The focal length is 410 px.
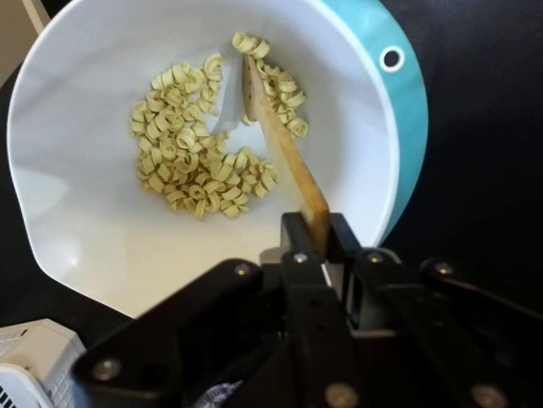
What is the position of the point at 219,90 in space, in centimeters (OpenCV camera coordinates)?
(-5.2, -11.2, 40.8)

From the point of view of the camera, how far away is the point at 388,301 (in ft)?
0.338

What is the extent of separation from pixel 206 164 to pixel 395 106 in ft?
0.728

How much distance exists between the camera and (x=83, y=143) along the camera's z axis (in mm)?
357

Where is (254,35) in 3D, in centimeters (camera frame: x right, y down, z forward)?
(-1.4, -13.7, 33.8)

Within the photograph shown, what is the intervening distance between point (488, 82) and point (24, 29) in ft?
3.350

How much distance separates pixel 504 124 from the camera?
415 mm

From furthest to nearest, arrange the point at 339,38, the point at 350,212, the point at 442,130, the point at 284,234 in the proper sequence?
the point at 442,130 > the point at 350,212 > the point at 339,38 > the point at 284,234

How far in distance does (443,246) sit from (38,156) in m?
0.410

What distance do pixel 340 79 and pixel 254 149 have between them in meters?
0.153

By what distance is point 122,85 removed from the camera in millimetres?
358

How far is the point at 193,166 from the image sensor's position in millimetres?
433

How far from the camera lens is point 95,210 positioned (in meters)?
0.381

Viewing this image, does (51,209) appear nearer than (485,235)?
Yes

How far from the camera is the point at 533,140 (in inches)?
16.47

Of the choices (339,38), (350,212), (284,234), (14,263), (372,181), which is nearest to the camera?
(284,234)

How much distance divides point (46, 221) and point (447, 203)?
15.37 inches

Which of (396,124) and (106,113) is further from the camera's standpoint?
(106,113)

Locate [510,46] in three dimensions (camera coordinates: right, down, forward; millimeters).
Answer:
(214, -142, 390)

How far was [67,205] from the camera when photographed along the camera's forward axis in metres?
0.354

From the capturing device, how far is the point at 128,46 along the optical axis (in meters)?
0.321

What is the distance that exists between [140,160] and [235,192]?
106 mm

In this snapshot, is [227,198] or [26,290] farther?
[26,290]
